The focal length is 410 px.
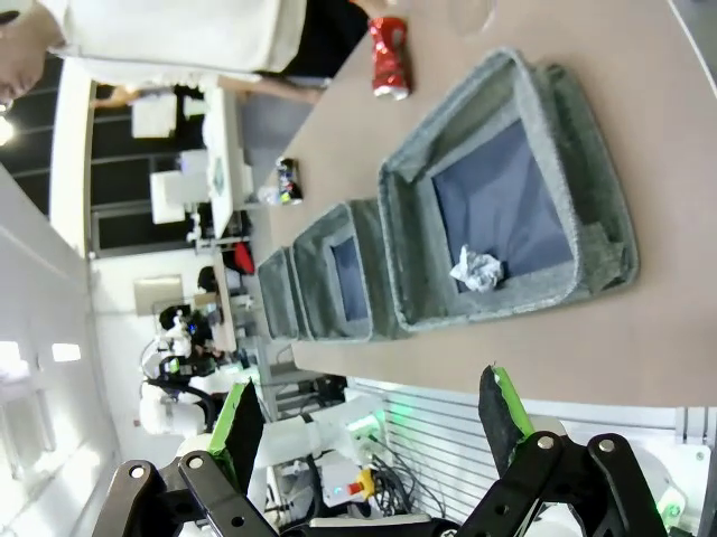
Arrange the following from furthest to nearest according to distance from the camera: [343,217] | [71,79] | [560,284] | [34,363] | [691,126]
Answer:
[71,79] → [34,363] → [343,217] → [560,284] → [691,126]

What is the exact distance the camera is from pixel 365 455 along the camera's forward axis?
1048mm

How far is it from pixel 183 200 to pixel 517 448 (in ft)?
16.265

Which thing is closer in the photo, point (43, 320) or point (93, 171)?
point (43, 320)

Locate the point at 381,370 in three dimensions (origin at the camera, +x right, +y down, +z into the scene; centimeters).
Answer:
(4.5, 17.0, 74.0)

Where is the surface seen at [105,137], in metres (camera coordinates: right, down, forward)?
(-4.095, -2.308, 5.527)

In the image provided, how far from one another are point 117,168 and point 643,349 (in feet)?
22.780

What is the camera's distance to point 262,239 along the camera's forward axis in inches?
196.88

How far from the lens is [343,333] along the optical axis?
83.4cm

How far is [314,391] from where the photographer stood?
2.791 metres

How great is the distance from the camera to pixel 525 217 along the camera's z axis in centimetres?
39.5

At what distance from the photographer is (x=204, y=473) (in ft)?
0.287

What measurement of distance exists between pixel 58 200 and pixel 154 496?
651.6 cm

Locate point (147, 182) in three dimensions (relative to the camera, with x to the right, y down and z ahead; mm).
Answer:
(-3345, -1525, 5840)

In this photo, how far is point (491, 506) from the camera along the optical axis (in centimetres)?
7.5

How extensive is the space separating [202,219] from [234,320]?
312.3 cm

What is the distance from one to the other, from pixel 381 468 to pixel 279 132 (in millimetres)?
3314

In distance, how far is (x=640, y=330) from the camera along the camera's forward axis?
0.296m

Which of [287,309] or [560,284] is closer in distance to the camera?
[560,284]

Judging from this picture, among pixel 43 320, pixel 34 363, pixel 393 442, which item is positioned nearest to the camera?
pixel 393 442

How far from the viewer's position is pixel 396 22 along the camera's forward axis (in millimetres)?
513

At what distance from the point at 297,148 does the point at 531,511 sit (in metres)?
1.007
